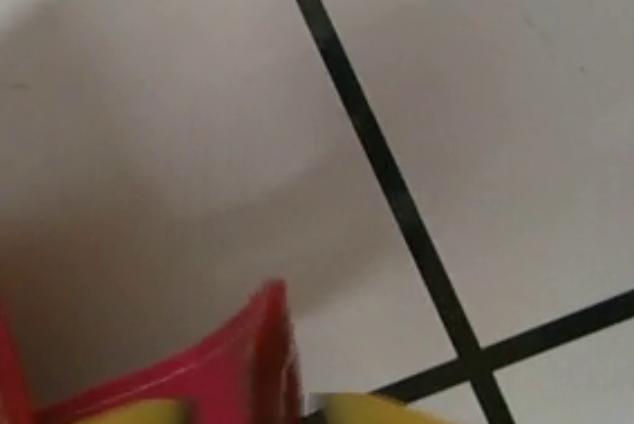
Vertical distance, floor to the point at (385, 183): 0in
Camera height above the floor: 6in
